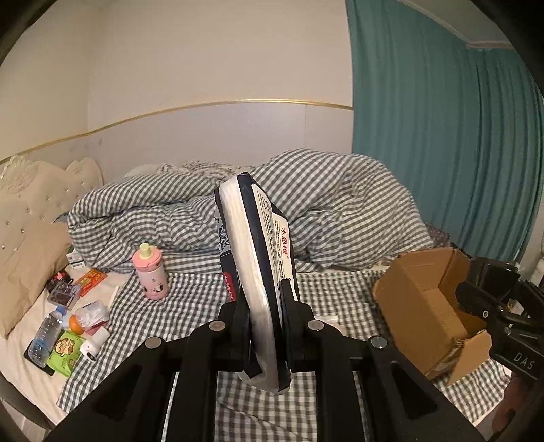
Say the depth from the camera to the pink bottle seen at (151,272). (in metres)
0.481 metres
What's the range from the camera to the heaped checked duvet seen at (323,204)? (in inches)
22.4 inches
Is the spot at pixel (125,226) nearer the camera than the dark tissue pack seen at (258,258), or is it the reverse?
The dark tissue pack seen at (258,258)
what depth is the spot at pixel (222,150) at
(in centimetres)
129.1 centimetres
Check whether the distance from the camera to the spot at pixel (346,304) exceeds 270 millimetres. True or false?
True
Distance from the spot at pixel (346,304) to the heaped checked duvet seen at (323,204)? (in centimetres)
28.0 centimetres
